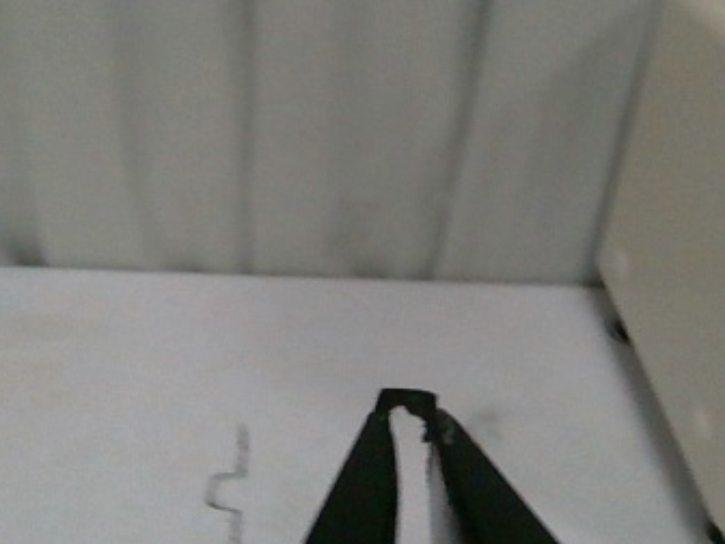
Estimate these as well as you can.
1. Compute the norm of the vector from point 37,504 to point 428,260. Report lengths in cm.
About 26.3 centimetres apart.
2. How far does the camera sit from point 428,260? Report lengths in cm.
The camera is 53.6 centimetres from point 428,260.
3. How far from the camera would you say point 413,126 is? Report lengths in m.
About 0.469 metres.
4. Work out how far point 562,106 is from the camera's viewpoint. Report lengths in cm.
About 45.8 centimetres.
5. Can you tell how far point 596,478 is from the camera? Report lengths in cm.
Around 43.2 centimetres.
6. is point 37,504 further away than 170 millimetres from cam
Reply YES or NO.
YES.
